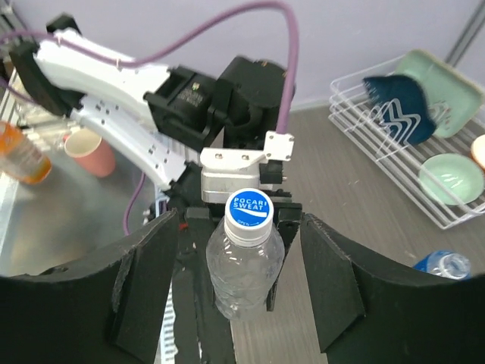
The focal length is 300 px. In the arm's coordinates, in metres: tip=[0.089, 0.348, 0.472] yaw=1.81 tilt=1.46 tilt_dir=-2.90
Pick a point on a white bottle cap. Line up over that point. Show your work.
White bottle cap: pixel (250, 210)
Spot straight below the gripper: (241, 244)
Error right in the image ≈ 0.006 m
Error up in the image ≈ 0.015 m
Image right, in the arm's axes = (cos(yaw), sin(yaw)) = (cos(1.81), sin(1.81)) = (-0.237, 0.972)
Image up, in the arm's axes = (-sin(yaw), cos(yaw)) = (-0.972, -0.237)
Move = error right × image right + error up × image up = 0.006 × (-0.237, 0.972) + 0.015 × (-0.972, -0.237) = (-0.016, 0.002) m
Goal = tip + move = (0.089, 0.348) + (-0.016, 0.002) = (0.073, 0.350) m
Length of the move = √((-0.016)² + 0.002²) = 0.016 m
Lined up already (within 0.02 m)? 0.016 < 0.02, so yes
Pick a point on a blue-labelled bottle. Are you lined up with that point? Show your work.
Blue-labelled bottle: pixel (443, 263)
Spot straight below the gripper: (241, 244)
Error right in the image ≈ 0.257 m
Error up in the image ≈ 0.059 m (as if seen from straight overhead; perspective puts the point's pixel below the landing spot)
Image right, in the arm's axes = (cos(yaw), sin(yaw)) = (cos(1.81), sin(1.81)) = (-0.237, 0.972)
Image up, in the arm's axes = (-sin(yaw), cos(yaw)) = (-0.972, -0.237)
Move = error right × image right + error up × image up = 0.257 × (-0.237, 0.972) + 0.059 × (-0.972, -0.237) = (-0.118, 0.236) m
Goal = tip + move = (0.089, 0.348) + (-0.118, 0.236) = (-0.029, 0.584) m
Length of the move = √((-0.118)² + 0.236²) = 0.264 m
Lined up (within 0.02 m)? 0.264 ≥ 0.02, so no
